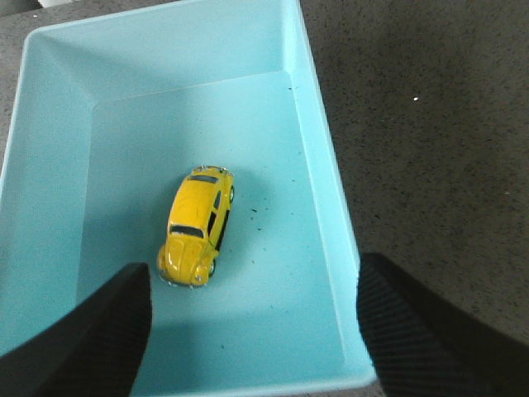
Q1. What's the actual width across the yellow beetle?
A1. 4.8 centimetres.

